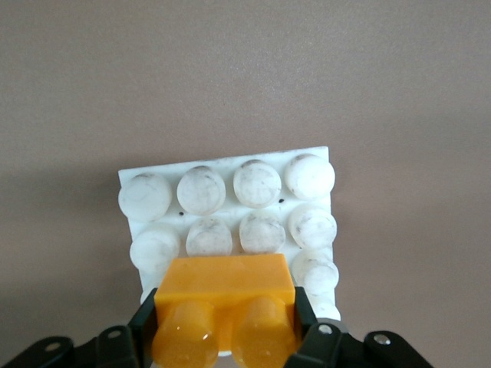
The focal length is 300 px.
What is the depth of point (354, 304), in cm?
21.7
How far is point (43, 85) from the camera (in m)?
0.166
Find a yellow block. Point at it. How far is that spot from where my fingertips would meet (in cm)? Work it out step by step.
Where the fingertips would meet: at (229, 299), depth ≈ 16.4 cm
Yellow block: at (219, 303), depth ≈ 12.8 cm
Forward = object depth - fingertip depth = 12.8 - 16.4 = -3.6 cm
Right of the fingertips ≈ -0.2 cm
Down from the fingertips ≈ -1.2 cm
Total distance = sqrt(forward^2 + right^2 + down^2) = sqrt((-3.6)^2 + (-0.2)^2 + (-1.2)^2) = 3.8 cm
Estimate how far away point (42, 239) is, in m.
0.184
